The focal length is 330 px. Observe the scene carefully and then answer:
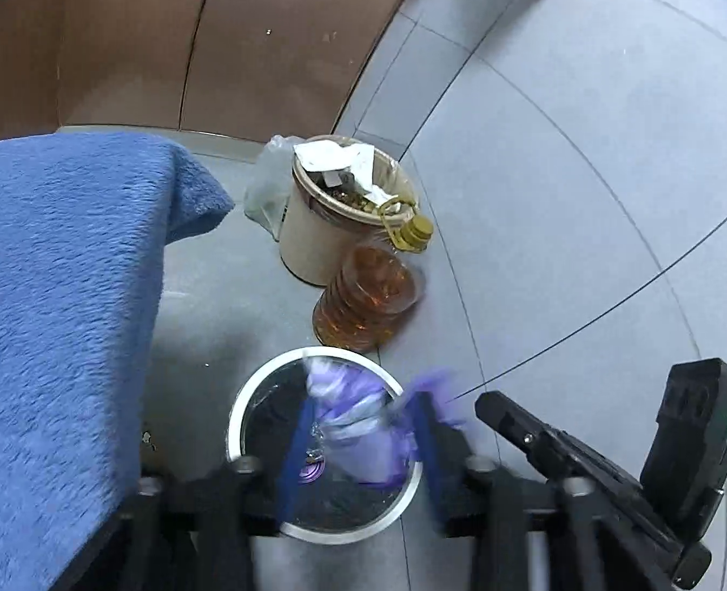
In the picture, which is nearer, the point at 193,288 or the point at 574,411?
the point at 574,411

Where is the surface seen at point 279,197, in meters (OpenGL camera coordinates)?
(-0.199, 0.235, -0.752)

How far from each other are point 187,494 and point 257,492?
1.8 centimetres

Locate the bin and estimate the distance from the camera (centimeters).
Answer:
(238, 420), 32.6 centimeters

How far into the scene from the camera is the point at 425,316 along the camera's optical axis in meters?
0.617

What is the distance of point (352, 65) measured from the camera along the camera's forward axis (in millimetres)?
715

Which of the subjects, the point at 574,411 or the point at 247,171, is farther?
the point at 247,171

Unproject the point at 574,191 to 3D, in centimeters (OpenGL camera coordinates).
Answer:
(26.4, 13.4, -34.3)

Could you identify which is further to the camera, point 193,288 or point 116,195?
point 193,288

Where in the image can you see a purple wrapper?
(351, 426)

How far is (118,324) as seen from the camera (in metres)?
0.148

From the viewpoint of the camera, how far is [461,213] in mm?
557

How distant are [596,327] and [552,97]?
0.336 metres

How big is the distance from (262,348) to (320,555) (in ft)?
1.419

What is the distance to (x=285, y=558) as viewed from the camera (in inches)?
17.48

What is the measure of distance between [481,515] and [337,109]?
37.85 inches

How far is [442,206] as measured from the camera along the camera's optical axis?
61.0 centimetres

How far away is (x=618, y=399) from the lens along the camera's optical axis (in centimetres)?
25.8

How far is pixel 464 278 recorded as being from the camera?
0.531m
